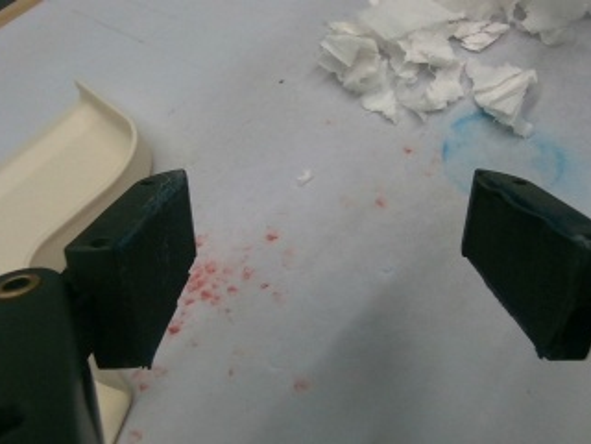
[INFO] the dustpan distance from viewpoint (cm): 21
[INFO] scraps position in the image: [429, 56]
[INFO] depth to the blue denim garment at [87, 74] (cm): Can't see any blue denim garment
[INFO] camera-to-point at [52, 250] distance (cm): 17
[INFO] the point at [325, 289] distance from lens (cm): 14
